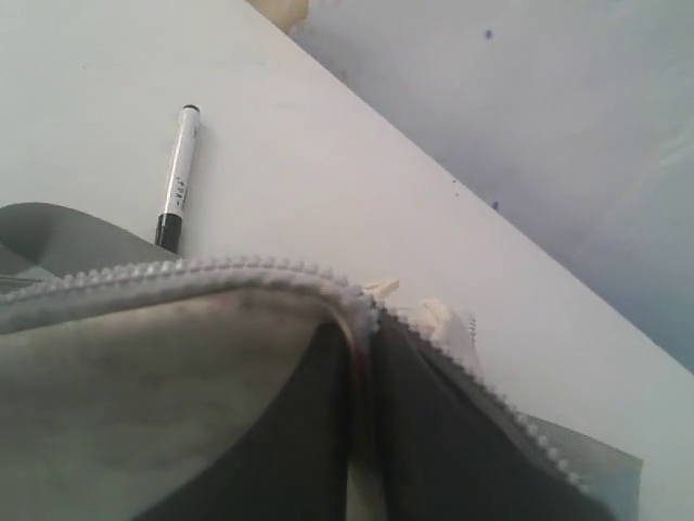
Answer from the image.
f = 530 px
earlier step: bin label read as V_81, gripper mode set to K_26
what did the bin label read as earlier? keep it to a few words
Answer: it read V_81
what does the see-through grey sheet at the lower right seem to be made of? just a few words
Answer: thin plastic, by the look
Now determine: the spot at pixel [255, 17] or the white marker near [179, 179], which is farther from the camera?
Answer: The spot at pixel [255, 17]
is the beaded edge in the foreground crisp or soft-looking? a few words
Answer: soft and a bit blurry
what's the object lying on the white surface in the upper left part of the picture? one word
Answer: marker
